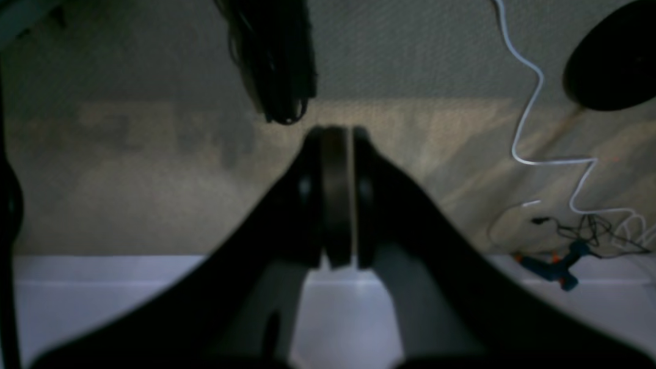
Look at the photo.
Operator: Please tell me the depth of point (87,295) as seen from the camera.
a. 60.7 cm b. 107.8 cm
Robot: b
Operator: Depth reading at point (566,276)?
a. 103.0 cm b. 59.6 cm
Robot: a
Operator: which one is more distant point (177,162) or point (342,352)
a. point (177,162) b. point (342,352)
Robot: b
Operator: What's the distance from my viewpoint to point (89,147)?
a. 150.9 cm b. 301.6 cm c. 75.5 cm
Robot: c
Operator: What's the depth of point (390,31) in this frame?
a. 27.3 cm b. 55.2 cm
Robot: b
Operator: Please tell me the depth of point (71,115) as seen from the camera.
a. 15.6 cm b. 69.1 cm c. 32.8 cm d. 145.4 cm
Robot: b
